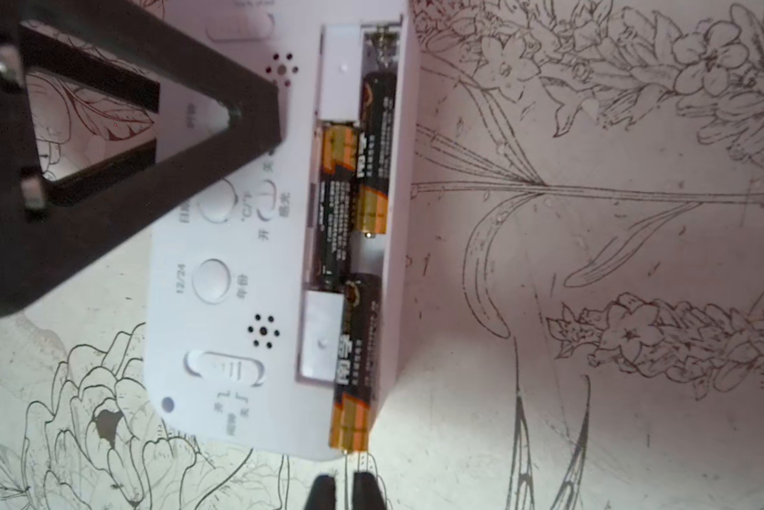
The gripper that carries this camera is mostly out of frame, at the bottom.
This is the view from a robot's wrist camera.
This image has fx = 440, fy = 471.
(1) Along the gripper's axis, how far is the battery @ column 363, row 287 ahead of the jaws, in cm?
Solution: 4.3
(2) How far apart sideways are the gripper tips and the battery @ column 363, row 287, and in what direction, in cm? Count right as positive.
Solution: +0.5
